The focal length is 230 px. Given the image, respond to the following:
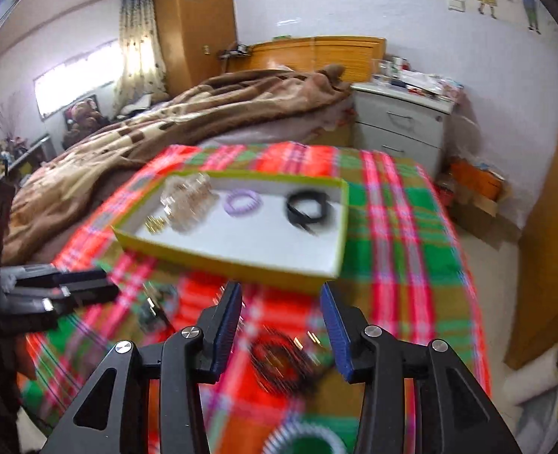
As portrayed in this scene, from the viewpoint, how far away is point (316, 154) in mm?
397

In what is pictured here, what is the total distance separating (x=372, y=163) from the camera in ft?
1.23

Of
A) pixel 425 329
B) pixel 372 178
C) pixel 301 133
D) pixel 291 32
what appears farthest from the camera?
pixel 291 32

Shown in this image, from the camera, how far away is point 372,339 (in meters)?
0.07

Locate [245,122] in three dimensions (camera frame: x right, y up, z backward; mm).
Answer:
(-100, 313, -641)

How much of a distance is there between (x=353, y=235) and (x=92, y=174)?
0.81m

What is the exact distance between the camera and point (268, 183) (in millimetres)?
314

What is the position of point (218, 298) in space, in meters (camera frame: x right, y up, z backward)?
(-0.057, -0.067, -0.205)

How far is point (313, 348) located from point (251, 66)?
6.737ft

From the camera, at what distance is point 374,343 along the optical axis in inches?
2.62

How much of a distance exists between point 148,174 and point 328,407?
0.49 m

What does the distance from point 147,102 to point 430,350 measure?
2.67m

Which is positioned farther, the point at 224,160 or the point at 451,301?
the point at 224,160

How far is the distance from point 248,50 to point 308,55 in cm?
66.0

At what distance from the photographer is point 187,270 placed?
232 millimetres

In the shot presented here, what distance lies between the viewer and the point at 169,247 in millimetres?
212

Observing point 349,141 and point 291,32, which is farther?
point 291,32

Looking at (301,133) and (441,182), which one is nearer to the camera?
(301,133)

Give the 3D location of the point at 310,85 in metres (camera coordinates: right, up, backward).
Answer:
(0.127, 0.580, -0.817)

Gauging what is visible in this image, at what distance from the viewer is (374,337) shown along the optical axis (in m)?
0.07

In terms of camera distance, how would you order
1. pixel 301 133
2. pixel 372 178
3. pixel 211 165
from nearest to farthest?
pixel 372 178, pixel 211 165, pixel 301 133

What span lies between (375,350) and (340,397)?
108 millimetres

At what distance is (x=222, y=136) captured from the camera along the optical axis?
2.033 feet
